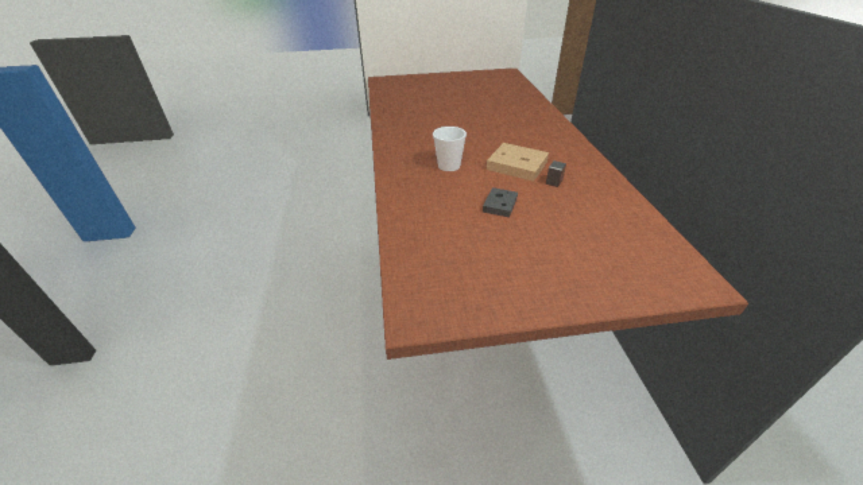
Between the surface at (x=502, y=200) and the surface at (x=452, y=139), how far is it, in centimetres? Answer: 23
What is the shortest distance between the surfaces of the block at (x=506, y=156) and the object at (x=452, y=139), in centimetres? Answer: 6
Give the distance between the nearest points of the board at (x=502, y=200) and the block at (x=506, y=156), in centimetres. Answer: 9
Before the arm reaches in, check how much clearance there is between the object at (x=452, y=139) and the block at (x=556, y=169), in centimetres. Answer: 20
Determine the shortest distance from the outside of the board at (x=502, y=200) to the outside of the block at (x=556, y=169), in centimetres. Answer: 9
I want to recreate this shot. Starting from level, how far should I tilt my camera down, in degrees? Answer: 40
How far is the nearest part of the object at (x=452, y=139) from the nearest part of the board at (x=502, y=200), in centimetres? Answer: 13
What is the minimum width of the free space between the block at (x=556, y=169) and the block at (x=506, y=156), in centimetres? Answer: 3
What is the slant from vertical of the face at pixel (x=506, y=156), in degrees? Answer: 89
